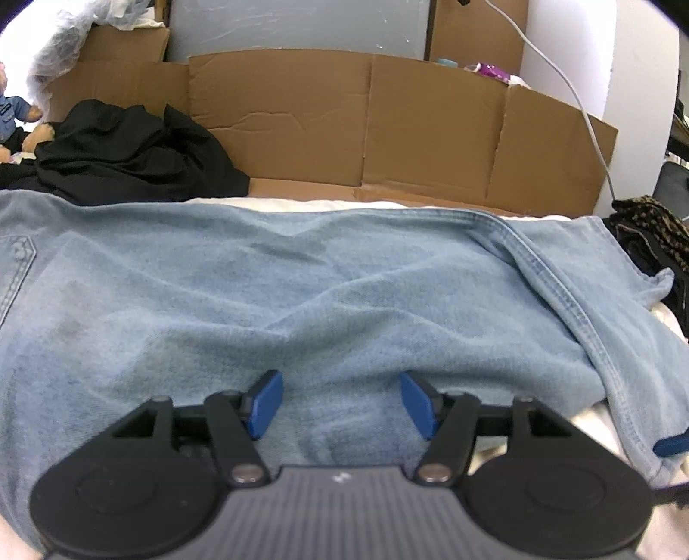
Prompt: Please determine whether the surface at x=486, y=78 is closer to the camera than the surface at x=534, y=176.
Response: Yep

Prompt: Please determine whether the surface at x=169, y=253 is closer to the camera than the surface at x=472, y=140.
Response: Yep

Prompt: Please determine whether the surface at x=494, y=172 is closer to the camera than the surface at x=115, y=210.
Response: Nope

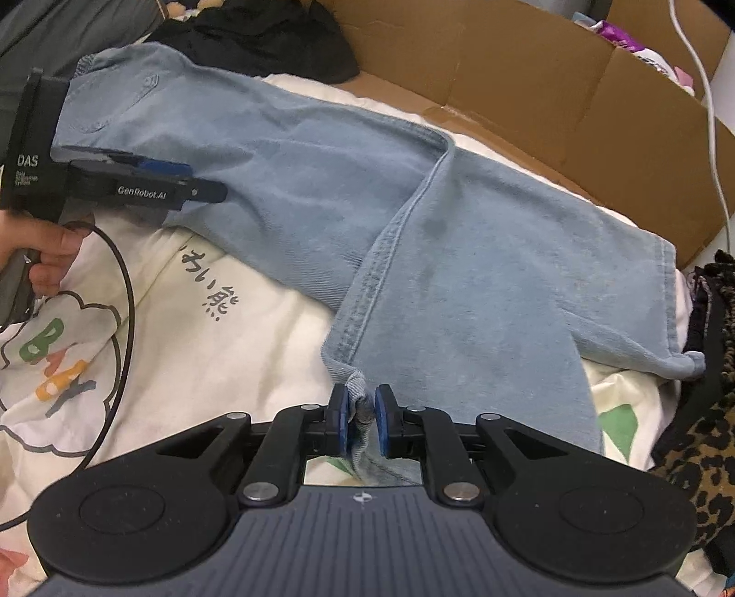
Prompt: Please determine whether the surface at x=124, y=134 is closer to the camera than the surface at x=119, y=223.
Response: Nope

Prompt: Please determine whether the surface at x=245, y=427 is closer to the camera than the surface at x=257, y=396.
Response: Yep

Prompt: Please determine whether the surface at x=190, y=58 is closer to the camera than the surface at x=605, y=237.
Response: Nope

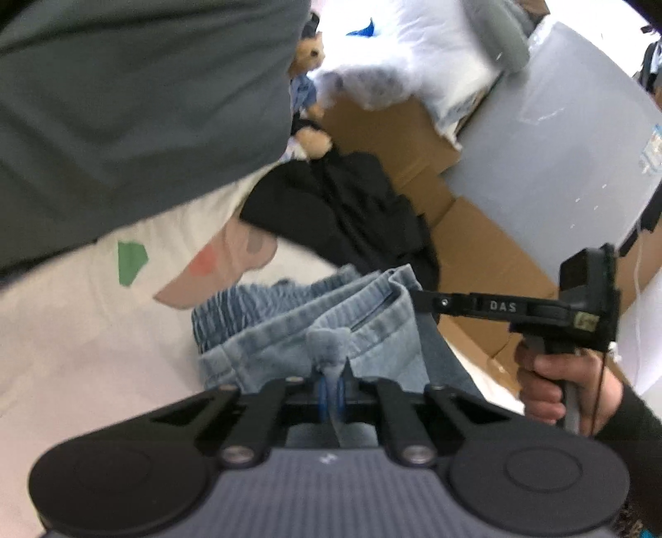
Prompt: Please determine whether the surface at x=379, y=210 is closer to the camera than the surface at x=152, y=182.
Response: Nope

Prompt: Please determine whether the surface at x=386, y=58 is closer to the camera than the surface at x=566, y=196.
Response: Yep

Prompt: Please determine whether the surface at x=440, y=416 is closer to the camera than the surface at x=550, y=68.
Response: Yep

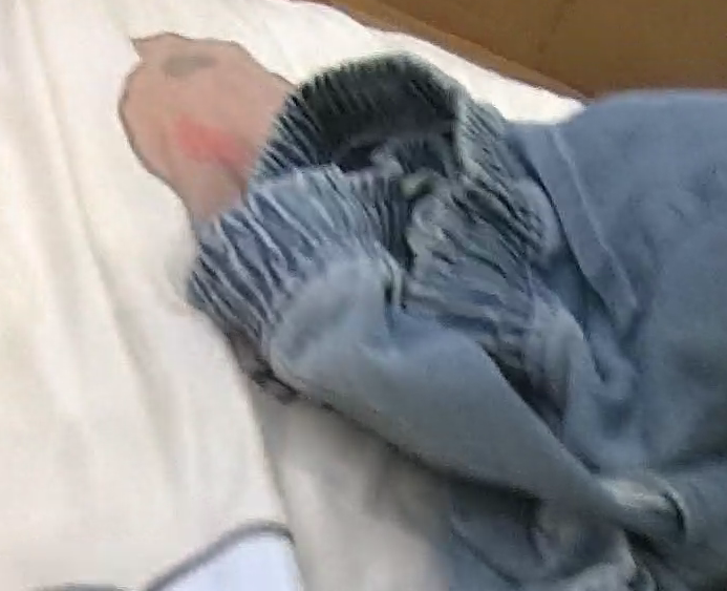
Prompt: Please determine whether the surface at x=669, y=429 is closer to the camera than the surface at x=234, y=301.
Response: Yep

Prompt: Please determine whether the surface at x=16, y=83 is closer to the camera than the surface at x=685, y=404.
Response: Nope

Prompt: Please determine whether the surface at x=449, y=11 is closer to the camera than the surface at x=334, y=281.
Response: Nope

